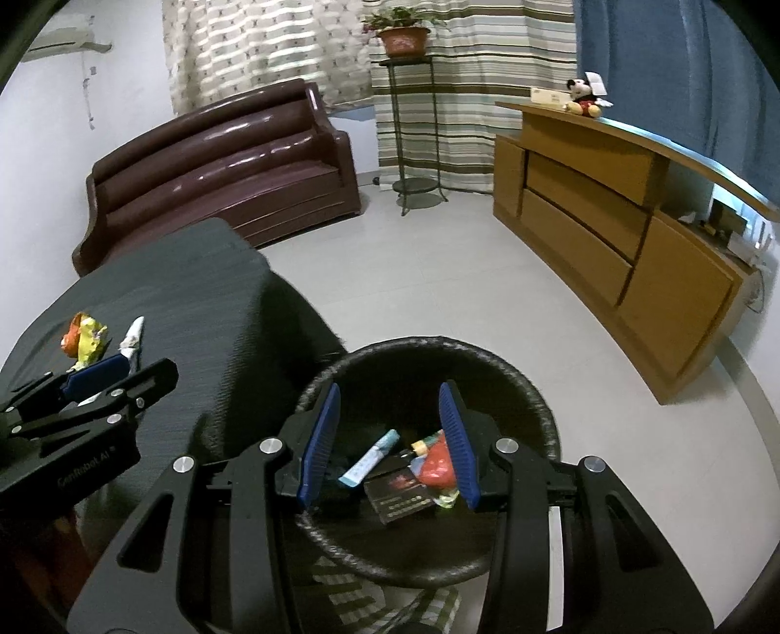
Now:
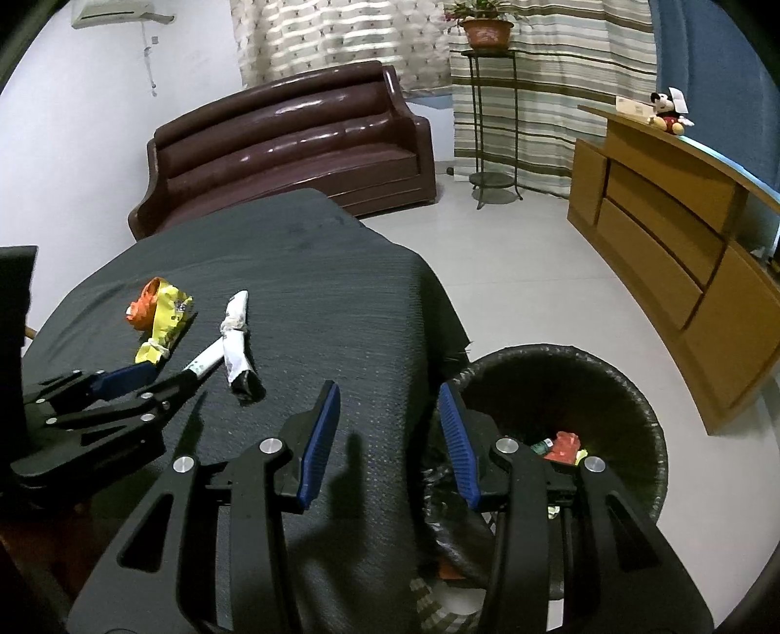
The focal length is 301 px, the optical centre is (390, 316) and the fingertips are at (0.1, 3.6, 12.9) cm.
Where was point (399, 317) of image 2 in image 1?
[236, 326]
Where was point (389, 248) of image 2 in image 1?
[255, 266]
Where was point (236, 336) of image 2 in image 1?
[130, 352]
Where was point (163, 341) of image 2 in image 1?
[86, 363]
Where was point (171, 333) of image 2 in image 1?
[91, 356]
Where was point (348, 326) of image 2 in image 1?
[200, 339]
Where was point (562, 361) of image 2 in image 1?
[431, 351]
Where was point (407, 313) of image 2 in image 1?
[244, 322]
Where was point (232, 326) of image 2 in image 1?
[127, 345]
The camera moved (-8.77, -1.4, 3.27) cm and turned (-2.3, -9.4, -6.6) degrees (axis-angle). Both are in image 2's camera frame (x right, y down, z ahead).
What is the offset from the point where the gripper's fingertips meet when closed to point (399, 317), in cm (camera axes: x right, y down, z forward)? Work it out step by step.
Match in image 1: (236, 326)
Lens distortion: too large to triangulate
Depth by eye ≈ 19.3 cm
Right of the camera = (x − centre x) × depth ÷ focal length = (399 − 390) × 19.3 ÷ 301 = 0.6 cm
Down from the camera = (y − centre y) × depth ÷ focal length = (317 − 316) × 19.3 ÷ 301 = 0.1 cm
Offset = (right, down, depth) − fingertips = (0.6, 0.1, 19.3) − (0.1, 3.6, 12.9) = (0.5, -3.5, 6.4) cm
Between the fingers? no
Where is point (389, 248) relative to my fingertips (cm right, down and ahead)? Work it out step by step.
Match in image 1: (255, 266)
Lens distortion: too large to triangulate
Depth by eye ≈ 26.1 cm
Right of the camera = (x − centre x) × depth ÷ focal length = (389 − 390) × 26.1 ÷ 301 = -0.1 cm
Down from the camera = (y − centre y) × depth ÷ focal length = (248 − 316) × 26.1 ÷ 301 = -5.9 cm
Offset = (right, down, depth) − fingertips = (-0.1, -5.9, 26.1) − (0.1, 3.6, 12.9) = (-0.2, -9.5, 13.2) cm
Between the fingers? no
